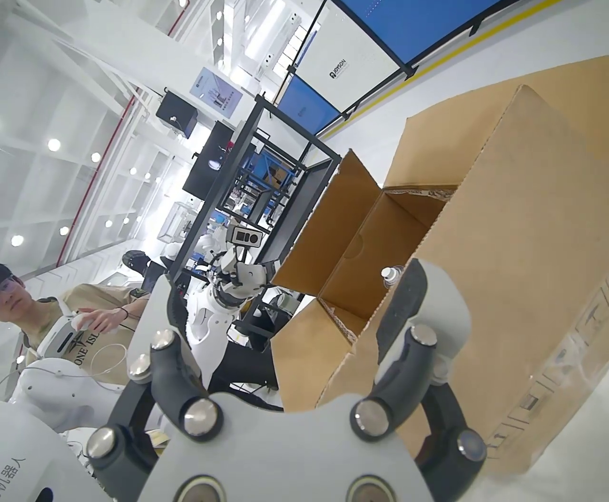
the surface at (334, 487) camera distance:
46 mm
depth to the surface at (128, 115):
4328 mm
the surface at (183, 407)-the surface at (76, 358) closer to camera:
The surface at (183, 407)
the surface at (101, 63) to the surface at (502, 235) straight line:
4409 mm
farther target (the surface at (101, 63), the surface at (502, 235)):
The surface at (101, 63)
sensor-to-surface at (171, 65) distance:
2823 mm
